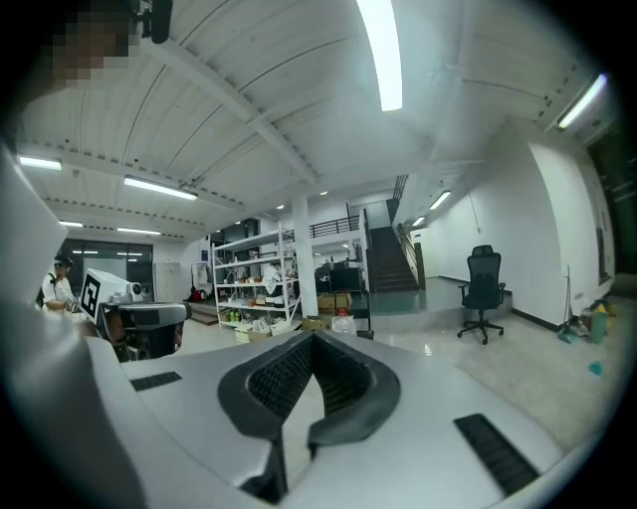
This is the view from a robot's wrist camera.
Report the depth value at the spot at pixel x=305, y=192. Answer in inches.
It's roughly 110.3 inches from the lens.
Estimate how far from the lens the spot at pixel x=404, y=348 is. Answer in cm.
164.6 centimetres, roughly.
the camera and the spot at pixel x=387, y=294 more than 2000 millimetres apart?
yes
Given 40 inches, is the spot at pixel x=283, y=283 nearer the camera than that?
no
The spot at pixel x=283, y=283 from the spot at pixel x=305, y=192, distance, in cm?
Somewhere around 176.9 centimetres.
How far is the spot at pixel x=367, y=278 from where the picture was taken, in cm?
Around 412.9 centimetres.
